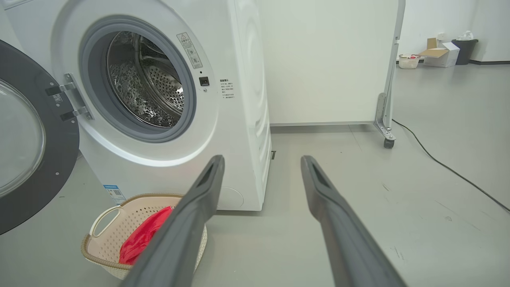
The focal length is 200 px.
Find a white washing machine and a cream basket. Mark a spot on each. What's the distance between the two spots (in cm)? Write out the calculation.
White washing machine: at (246, 79), depth ≈ 47.6 cm
Cream basket: at (103, 239), depth ≈ 50.5 cm
Gap across the image ≈ 55.6 cm
Depth gap = 50.5 − 47.6 = 2.9 cm
Distance = √(gap across the image² + depth gap²) = √(55.6² + 2.9²) = 55.7 cm
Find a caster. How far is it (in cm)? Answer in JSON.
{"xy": [389, 144], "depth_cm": 89.5}
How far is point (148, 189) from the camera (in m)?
0.655
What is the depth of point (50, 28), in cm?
42.8
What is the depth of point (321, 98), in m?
1.000
